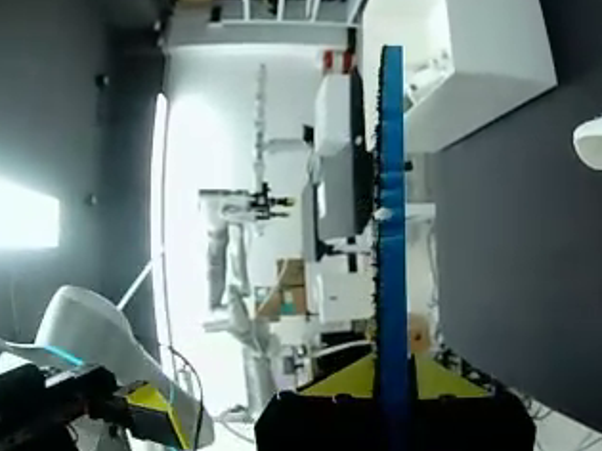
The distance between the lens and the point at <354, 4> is 4.61 m.
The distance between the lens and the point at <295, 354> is 4.60 m.
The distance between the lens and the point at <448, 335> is 0.73 m.
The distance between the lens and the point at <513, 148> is 0.49 m.
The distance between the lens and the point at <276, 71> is 5.09 m.
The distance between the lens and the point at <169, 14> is 4.80 m.
